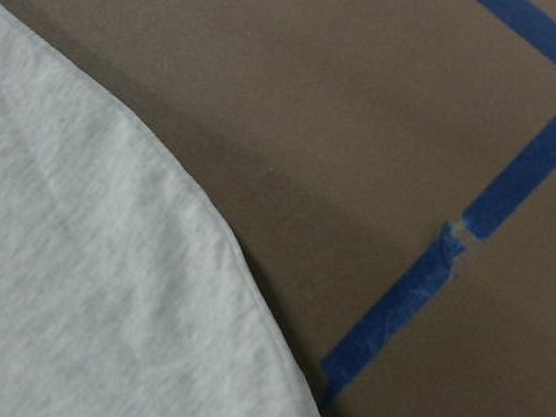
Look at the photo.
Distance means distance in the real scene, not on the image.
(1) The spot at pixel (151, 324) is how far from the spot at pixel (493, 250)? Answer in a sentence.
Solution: The spot at pixel (493, 250) and the spot at pixel (151, 324) sit about 0.10 m from each other.
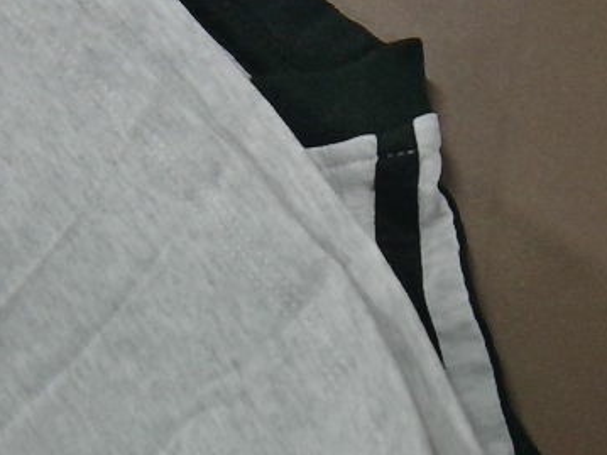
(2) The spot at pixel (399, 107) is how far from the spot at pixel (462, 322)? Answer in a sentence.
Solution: The spot at pixel (462, 322) and the spot at pixel (399, 107) sit about 0.06 m from each other.
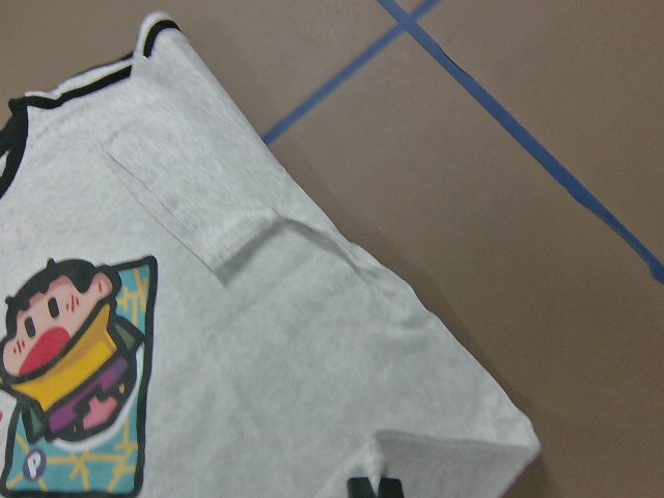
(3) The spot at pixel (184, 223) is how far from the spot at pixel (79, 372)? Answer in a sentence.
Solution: The spot at pixel (79, 372) and the spot at pixel (184, 223) sit about 0.13 m from each other.
